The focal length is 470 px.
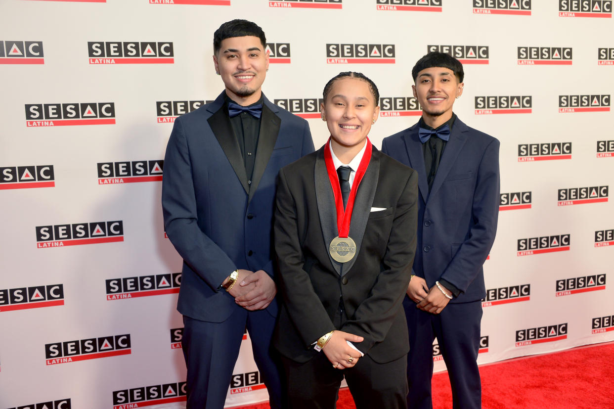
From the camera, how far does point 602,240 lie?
412cm

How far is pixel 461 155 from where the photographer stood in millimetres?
2408

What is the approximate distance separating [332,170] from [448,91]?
0.95 m

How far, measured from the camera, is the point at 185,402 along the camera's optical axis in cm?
340

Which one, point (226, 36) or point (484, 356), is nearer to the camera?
point (226, 36)

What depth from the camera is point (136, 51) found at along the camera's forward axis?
3076mm

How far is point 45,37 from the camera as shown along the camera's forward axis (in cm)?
294

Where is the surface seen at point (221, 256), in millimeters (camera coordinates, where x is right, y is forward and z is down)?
(-379, 2068, 232)

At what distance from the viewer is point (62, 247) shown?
308 centimetres

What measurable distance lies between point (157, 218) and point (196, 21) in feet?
4.46

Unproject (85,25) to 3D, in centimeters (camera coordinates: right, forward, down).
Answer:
(-141, 298, -114)

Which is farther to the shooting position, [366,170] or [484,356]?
[484,356]

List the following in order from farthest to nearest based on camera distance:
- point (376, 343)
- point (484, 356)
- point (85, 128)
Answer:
point (484, 356)
point (85, 128)
point (376, 343)

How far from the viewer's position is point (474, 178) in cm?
240

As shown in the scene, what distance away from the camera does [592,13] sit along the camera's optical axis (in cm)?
393

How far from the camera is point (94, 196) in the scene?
3.10 m

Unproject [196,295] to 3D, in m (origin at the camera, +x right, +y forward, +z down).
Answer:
(-0.51, 2.14, 0.42)

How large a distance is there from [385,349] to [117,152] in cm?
221

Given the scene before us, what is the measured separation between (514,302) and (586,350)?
76 cm

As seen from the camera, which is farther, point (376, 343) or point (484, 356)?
point (484, 356)

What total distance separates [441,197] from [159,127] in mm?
1912

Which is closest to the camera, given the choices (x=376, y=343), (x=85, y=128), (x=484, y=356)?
(x=376, y=343)

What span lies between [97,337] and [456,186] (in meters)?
2.53
